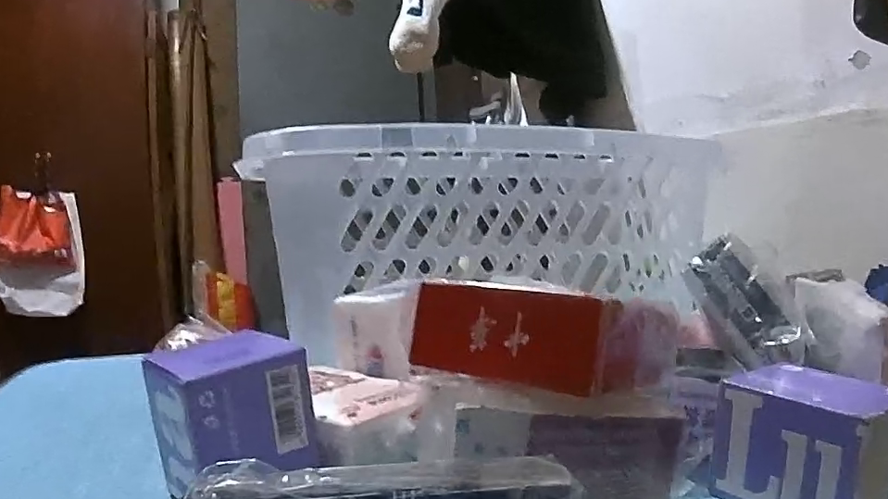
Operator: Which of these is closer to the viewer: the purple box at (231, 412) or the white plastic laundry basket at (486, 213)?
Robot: purple box
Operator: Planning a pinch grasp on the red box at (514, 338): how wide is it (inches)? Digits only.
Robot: 0.9
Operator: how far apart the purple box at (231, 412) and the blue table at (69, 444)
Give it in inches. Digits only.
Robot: 5.0
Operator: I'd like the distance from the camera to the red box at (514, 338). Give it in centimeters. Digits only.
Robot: 16.6
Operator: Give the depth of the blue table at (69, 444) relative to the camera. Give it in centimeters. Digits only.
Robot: 27.1
